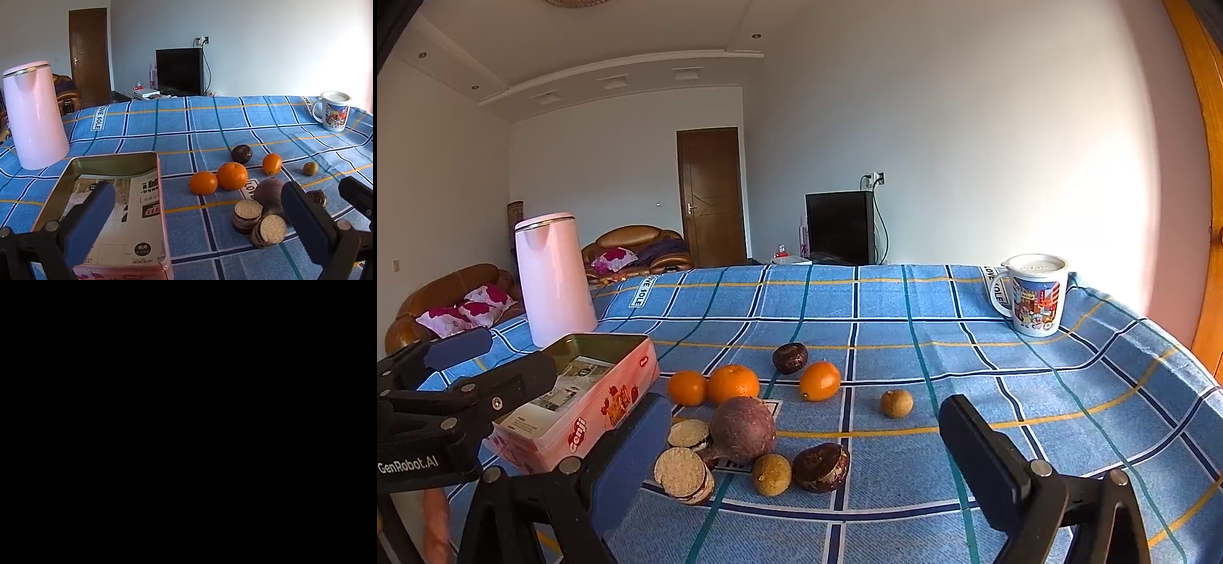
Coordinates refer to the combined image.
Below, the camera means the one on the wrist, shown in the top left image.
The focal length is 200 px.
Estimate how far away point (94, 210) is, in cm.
7.9
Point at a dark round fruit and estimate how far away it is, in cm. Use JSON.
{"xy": [241, 154], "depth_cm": 35.0}
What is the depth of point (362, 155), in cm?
34.2
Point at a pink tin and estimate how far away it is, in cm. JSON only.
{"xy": [125, 164], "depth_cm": 30.4}
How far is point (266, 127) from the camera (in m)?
0.496
